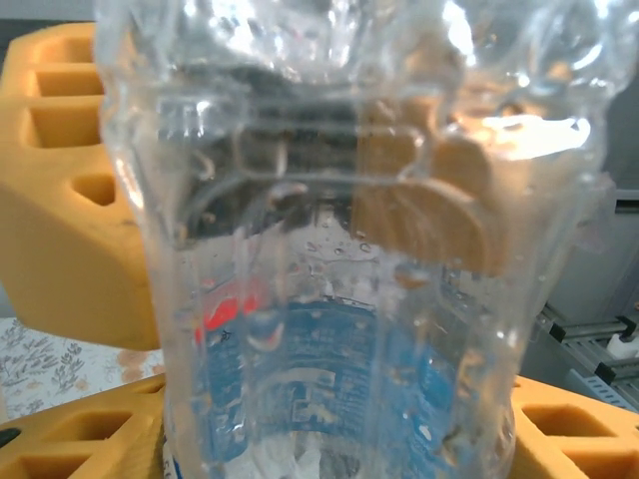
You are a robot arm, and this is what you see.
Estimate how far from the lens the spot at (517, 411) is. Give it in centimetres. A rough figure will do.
7

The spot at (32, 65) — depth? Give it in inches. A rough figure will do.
3

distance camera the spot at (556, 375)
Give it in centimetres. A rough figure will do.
81

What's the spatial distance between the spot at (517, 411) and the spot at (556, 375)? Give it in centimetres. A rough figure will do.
92

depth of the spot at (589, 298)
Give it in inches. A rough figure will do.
35

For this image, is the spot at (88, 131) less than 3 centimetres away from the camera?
no

